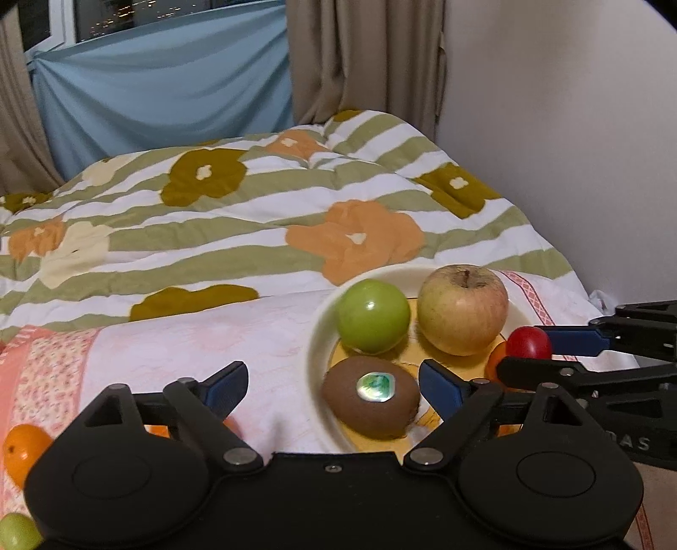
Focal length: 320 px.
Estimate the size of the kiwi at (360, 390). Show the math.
Real size: about 6.3 cm
Edges: (326, 373), (414, 417)
Size in the image = sqrt((414 - 326)^2 + (417 - 373)^2) = 98 px
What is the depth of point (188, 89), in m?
1.004
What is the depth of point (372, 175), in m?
0.747
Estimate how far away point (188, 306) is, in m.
0.519
